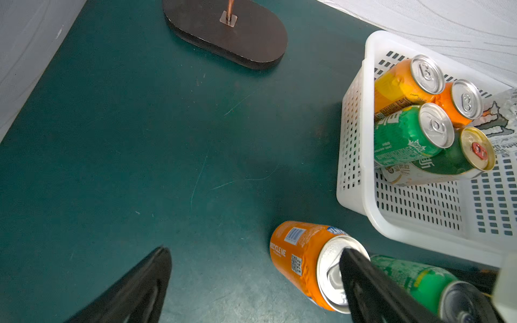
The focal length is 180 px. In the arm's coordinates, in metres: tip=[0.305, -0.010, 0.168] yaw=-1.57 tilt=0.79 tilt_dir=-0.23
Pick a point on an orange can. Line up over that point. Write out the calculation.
Orange can: at (306, 246)
Spot straight below the gripper: (229, 232)
Offset right in the picture ≈ 0.060 m
Offset up in the picture ≈ -0.005 m
Picture right, in the arm's axes = (cos(yaw), sin(yaw)) = (cos(-1.57), sin(-1.57)) = (0.001, -1.000)
Picture up, in the arm's axes = (-sin(yaw), cos(yaw)) = (1.000, 0.001)
Move = offset right × picture right + offset up × picture up = 0.060 × (0.001, -1.000) + (-0.005) × (1.000, 0.001) = (-0.005, -0.060) m
New position = tip + move = (0.305, -0.010) + (-0.005, -0.060) = (0.300, -0.070) m
Length of the move = √((-0.005)² + (-0.060)²) = 0.060 m
Already lined up (within 0.02 m)? 0.060 ≥ 0.02, so no
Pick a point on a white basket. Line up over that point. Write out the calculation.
White basket: at (455, 219)
Spot straight below the gripper: (229, 232)
Offset right in the picture ≈ 0.404 m
Offset up in the picture ≈ 0.013 m
Picture right, in the arm's axes = (cos(yaw), sin(yaw)) = (cos(-1.57), sin(-1.57)) = (0.001, -1.000)
Picture up, in the arm's axes = (-sin(yaw), cos(yaw)) = (1.000, 0.001)
Move = offset right × picture right + offset up × picture up = 0.404 × (0.001, -1.000) + 0.013 × (1.000, 0.001) = (0.013, -0.404) m
New position = tip + move = (0.305, -0.010) + (0.013, -0.404) = (0.318, -0.414) m
Length of the move = √(0.013² + (-0.404)²) = 0.404 m
Already lined up (within 0.02 m)? 0.404 ≥ 0.02, so no
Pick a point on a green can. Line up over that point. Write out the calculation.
Green can: at (415, 132)
Spot straight below the gripper: (229, 232)
Offset right in the picture ≈ 0.201 m
Offset up in the picture ≈ 0.106 m
Picture right, in the arm's axes = (cos(yaw), sin(yaw)) = (cos(-1.57), sin(-1.57)) = (0.001, -1.000)
Picture up, in the arm's axes = (-sin(yaw), cos(yaw)) = (1.000, 0.001)
Move = offset right × picture right + offset up × picture up = 0.201 × (0.001, -1.000) + 0.106 × (1.000, 0.001) = (0.106, -0.201) m
New position = tip + move = (0.305, -0.010) + (0.106, -0.201) = (0.411, -0.211) m
Length of the move = √(0.106² + (-0.201)²) = 0.227 m
Already lined up (within 0.02 m)? 0.227 ≥ 0.02, so no
